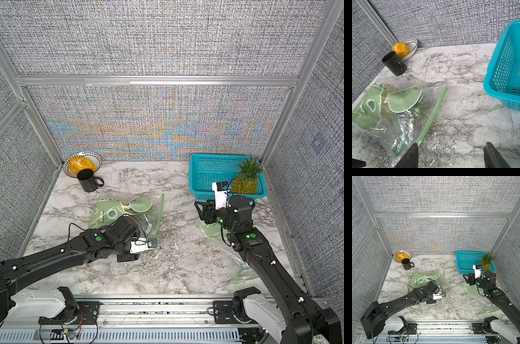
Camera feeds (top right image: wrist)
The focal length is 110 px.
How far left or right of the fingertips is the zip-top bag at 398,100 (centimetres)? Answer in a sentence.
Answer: The side offset from the fingertips to the zip-top bag at 398,100 works out to 15.9 centimetres to the left.
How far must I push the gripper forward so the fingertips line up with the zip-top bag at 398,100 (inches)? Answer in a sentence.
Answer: The forward distance from the fingertips along the approach axis to the zip-top bag at 398,100 is 8.5 inches.
